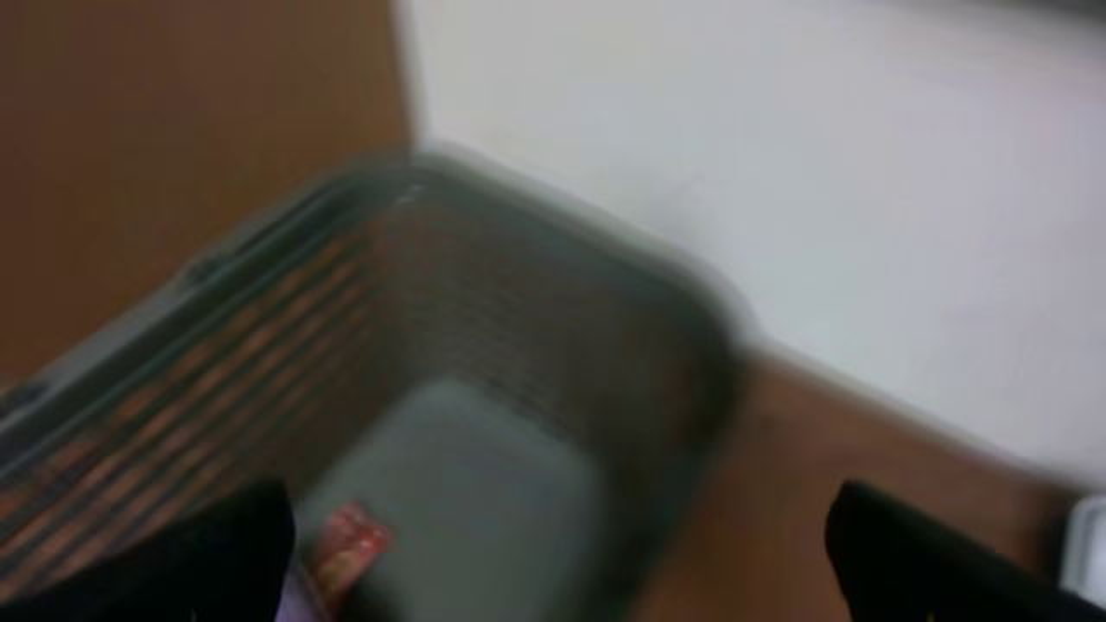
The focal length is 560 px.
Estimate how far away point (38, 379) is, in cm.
25.9
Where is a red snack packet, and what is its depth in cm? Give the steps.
Pixel: (355, 538)
Edge pixels: (320, 539), (361, 571)
Size in the image = sqrt((361 - 320)^2 + (571 - 539)^2) = 52 px
Actual size: about 4.5 cm
Distance from the camera = focal length * actual size / size in the image = 560 * 4.5 / 52 = 48.5 cm
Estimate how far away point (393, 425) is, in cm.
54.0
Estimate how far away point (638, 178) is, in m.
0.569
